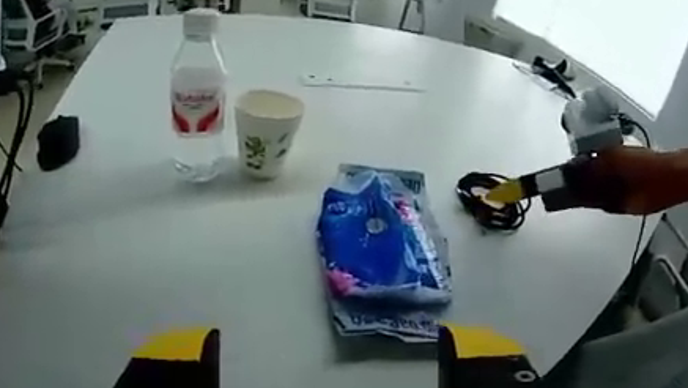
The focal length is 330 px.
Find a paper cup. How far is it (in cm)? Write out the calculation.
Position in the image: (262, 147)
Opposite edges: (269, 90), (269, 179)
Span in pixels = 179 − 90 = 89 px
Physical span ≈ 9.8 cm
Distance = focal length × physical span ÷ span in pixels = 330 × 9.8 ÷ 89 = 36.3 cm
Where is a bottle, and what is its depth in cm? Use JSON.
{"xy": [199, 73], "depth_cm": 26.3}
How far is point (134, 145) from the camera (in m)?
0.36
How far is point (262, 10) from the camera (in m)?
2.87
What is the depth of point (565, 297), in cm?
30.8
